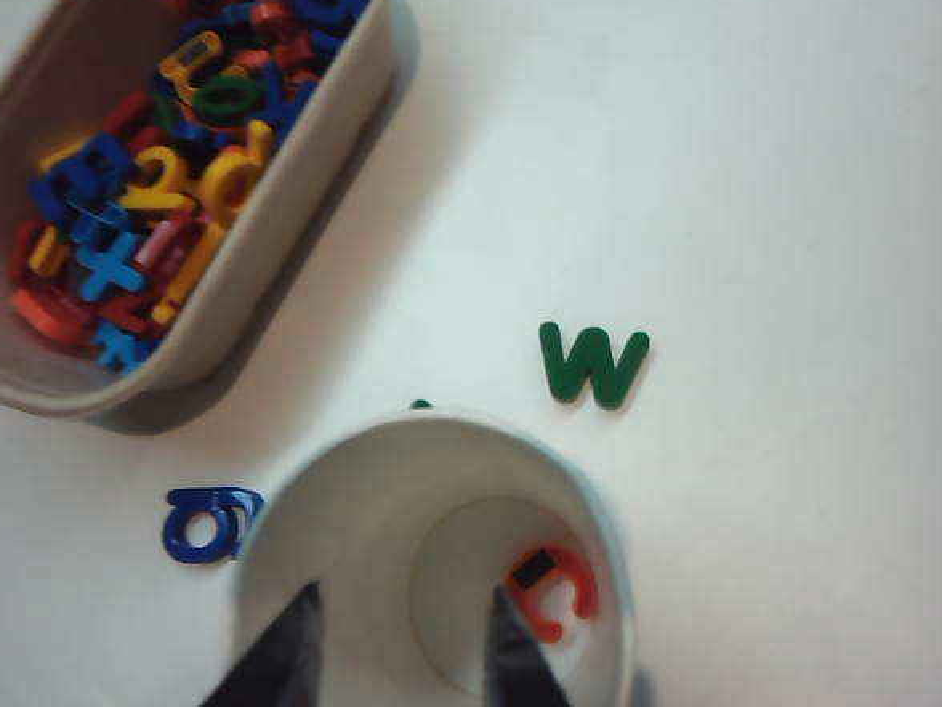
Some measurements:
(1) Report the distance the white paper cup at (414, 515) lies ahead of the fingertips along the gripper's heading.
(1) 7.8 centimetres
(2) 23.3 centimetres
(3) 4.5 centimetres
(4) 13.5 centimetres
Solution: 1
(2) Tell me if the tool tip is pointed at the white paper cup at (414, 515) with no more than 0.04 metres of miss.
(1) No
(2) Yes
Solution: 1
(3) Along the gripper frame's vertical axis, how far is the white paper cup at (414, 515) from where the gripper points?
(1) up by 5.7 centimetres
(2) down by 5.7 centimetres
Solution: 2
